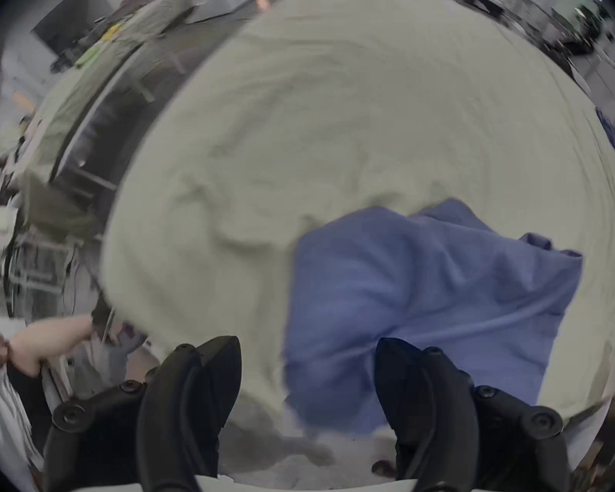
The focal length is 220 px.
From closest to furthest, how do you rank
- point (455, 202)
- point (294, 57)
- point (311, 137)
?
point (455, 202) < point (311, 137) < point (294, 57)

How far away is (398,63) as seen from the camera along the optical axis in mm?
210

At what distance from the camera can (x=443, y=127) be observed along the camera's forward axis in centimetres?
18.2

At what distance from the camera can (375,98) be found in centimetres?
19.7

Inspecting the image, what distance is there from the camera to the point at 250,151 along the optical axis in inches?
7.63

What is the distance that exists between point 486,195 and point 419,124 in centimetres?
10.0

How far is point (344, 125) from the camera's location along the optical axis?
0.628ft

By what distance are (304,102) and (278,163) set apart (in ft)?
0.278

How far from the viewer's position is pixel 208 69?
0.251m

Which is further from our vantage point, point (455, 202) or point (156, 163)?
point (156, 163)

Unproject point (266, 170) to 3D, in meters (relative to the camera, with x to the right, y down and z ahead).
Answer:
(-0.037, -0.068, 0.188)

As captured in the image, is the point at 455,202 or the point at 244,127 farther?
the point at 244,127

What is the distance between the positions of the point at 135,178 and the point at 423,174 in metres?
0.326

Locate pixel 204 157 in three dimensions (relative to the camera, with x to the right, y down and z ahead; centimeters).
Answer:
(-10.7, -9.2, 19.8)

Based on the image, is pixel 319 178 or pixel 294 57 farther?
pixel 294 57

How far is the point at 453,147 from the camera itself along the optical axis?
0.177 m

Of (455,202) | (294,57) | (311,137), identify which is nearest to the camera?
(455,202)

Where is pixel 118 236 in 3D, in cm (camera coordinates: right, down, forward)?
(-22.7, -1.1, 19.7)

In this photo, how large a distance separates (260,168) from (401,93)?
0.608 feet

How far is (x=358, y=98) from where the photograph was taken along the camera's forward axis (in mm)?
199

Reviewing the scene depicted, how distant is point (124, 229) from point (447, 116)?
0.395 metres

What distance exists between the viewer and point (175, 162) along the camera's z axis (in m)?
0.203

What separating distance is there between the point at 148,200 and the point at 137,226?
32 millimetres
